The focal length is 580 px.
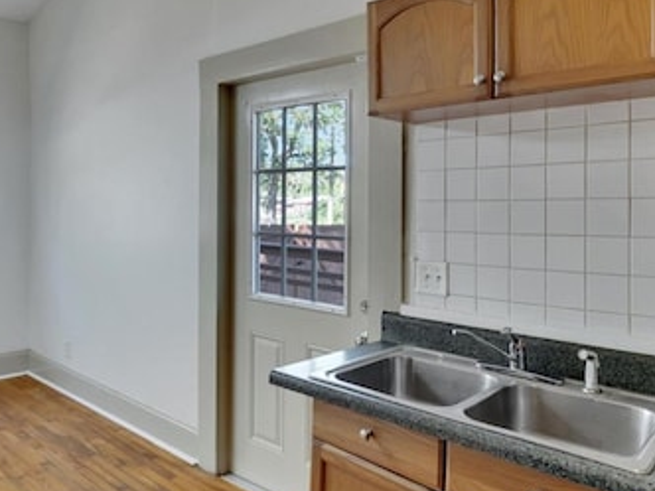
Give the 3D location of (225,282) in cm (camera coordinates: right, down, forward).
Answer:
(-54, 19, 299)

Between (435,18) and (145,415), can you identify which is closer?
(435,18)

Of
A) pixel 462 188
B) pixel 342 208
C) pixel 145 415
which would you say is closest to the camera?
pixel 462 188

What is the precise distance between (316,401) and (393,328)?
1.93 feet

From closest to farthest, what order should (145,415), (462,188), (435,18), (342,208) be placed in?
(435,18), (462,188), (342,208), (145,415)

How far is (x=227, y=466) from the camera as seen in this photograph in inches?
120

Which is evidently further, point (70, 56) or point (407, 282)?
point (70, 56)

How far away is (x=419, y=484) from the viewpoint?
1553 mm

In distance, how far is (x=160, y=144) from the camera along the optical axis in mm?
3261

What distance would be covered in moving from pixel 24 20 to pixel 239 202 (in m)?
2.90

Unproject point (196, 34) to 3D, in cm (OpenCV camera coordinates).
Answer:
(-71, -113, 299)

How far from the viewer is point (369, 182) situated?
7.71 ft

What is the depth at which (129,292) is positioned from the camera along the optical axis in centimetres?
356

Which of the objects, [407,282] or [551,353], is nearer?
[551,353]

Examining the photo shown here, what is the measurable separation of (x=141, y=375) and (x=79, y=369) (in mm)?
797

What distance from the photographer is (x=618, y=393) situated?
1.74 meters

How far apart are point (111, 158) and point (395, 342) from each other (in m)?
2.35

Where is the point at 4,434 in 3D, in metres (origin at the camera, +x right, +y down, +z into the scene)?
(-1.97, 1.15, 3.39)

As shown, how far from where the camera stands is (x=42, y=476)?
293cm

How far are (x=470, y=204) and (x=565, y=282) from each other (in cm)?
39

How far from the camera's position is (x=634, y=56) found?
1.47m

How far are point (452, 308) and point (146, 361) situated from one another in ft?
6.74

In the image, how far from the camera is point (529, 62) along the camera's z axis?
162 centimetres
